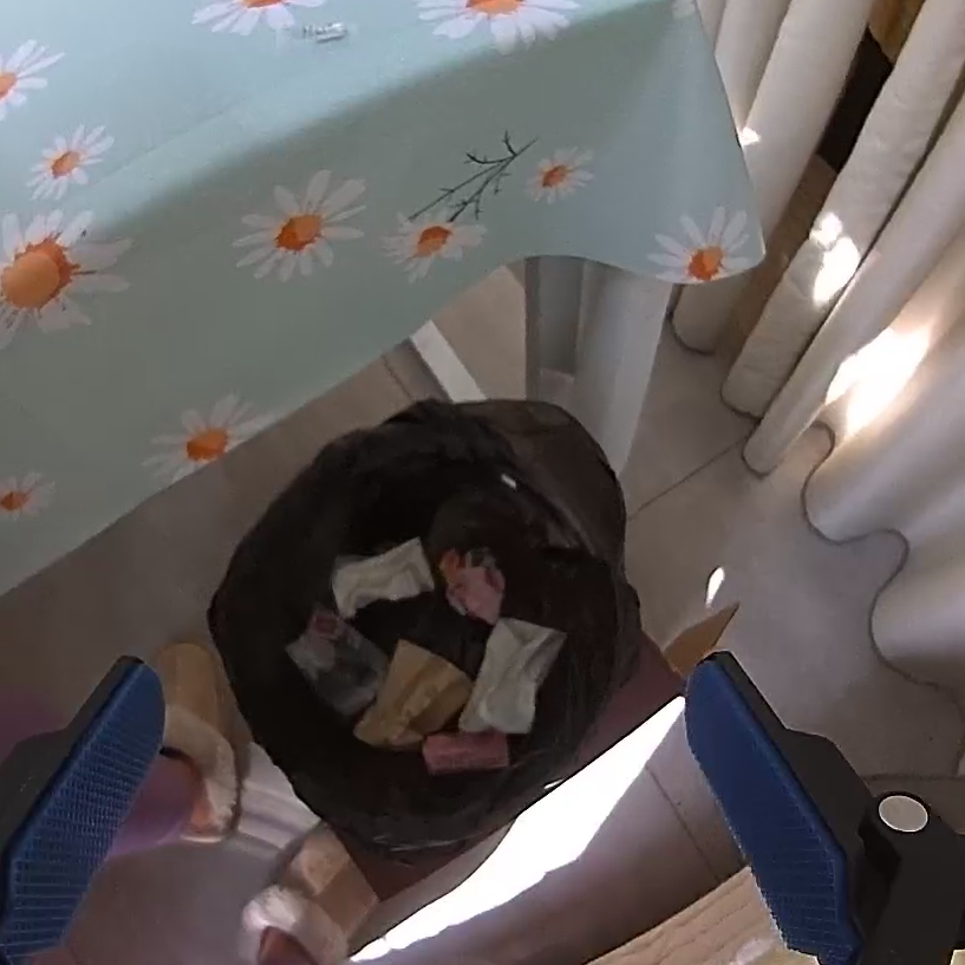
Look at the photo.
Q: Quick check: is the black bag at (301, 522) less than 0.2 m wide? Return a boolean.
A: False
Q: Which horizontal direction must the tiny scrap itself travel to be centred in the picture?
A: Right.
Q: To land on the tiny scrap, should the black bag at (301, 522) move up or down on screen?
A: Up.
Q: Is the tiny scrap closer to the camera than the black bag at (301, 522)? Answer closer if so, farther if not.
A: Closer.
